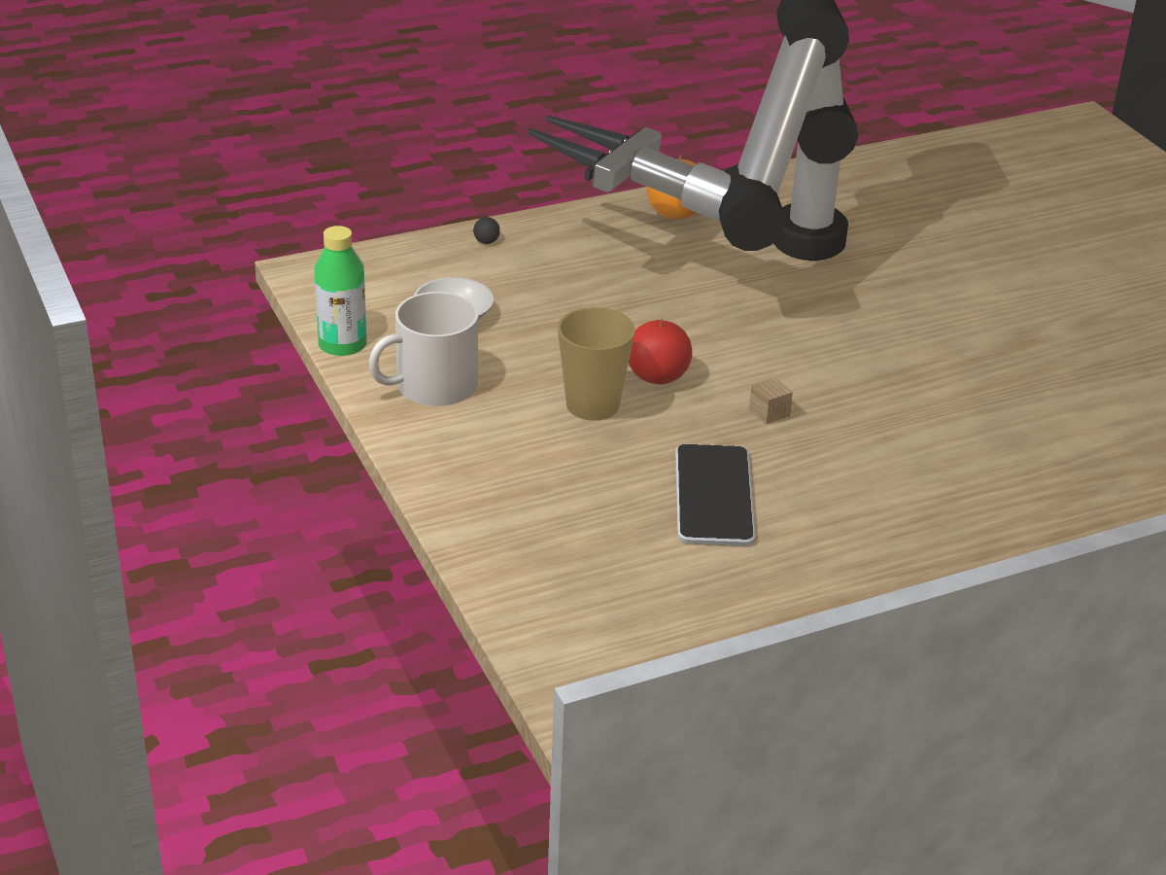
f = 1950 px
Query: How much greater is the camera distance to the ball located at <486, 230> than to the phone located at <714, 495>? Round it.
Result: Relative to the camera, the ball located at <486, 230> is deeper than the phone located at <714, 495> by 0.4 m.
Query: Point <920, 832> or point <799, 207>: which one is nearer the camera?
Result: Comparing point <920, 832> with point <799, 207>, the nearer to the camera is point <920, 832>.
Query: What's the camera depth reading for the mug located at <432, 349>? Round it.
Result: Judging by eye, the mug located at <432, 349> is 2.0 m from the camera.
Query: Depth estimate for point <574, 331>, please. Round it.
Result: Judging by eye, point <574, 331> is 2.1 m from the camera.
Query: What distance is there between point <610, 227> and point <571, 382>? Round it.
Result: A string stretched from point <610, 227> to point <571, 382> would measure 0.4 m.
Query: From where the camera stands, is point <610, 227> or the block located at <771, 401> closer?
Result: Looking at point <610, 227> and the block located at <771, 401>, the camera sits closer to the block located at <771, 401>.
